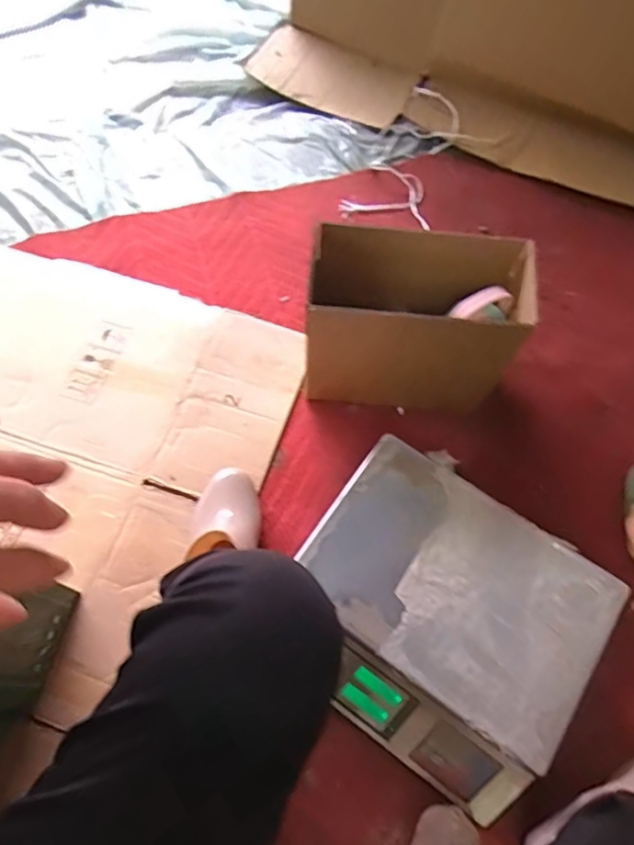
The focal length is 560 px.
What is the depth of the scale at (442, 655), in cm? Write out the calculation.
Edges: (310, 533), (571, 722)
Real size ~ 38.1 cm
Size in the image = sqrt((571 - 310)**2 + (722 - 533)**2) = 322 px
Distance = focal length * real size / size in the image = 560 * 38.1 / 322 = 66.3 cm
